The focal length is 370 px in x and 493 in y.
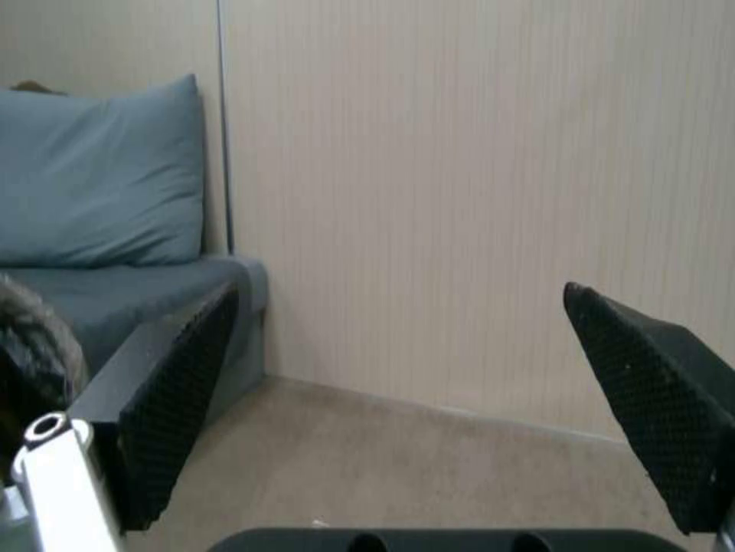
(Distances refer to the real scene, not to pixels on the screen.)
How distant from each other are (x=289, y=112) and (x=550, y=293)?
77.2 cm

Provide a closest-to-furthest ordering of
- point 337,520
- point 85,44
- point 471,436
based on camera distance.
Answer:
point 337,520 < point 471,436 < point 85,44

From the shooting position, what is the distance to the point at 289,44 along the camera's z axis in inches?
40.04

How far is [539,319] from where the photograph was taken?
91.1 cm

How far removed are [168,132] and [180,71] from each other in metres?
0.18

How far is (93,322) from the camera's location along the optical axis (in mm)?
654

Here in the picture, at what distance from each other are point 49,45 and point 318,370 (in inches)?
51.16

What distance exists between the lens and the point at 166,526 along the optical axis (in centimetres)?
70.6

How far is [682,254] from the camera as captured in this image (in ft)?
2.57

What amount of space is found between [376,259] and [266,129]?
0.43m

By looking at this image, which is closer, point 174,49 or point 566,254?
point 566,254

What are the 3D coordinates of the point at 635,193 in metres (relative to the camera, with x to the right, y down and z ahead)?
(0.571, -0.130, 0.795)

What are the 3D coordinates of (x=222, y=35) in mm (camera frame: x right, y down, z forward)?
(-418, -519, 1085)

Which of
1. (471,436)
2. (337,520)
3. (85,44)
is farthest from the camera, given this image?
(85,44)

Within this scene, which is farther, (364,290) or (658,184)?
(364,290)

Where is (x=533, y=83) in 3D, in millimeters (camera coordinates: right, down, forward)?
(366, -316, 826)

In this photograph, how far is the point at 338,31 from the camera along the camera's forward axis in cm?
96.1

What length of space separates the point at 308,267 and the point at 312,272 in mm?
18

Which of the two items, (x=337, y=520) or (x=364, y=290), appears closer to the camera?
(x=337, y=520)

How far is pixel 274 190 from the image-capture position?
43.86 inches

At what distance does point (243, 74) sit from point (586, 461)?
1.16 m

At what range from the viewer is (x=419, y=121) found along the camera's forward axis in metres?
0.93

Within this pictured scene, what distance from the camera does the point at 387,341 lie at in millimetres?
1068
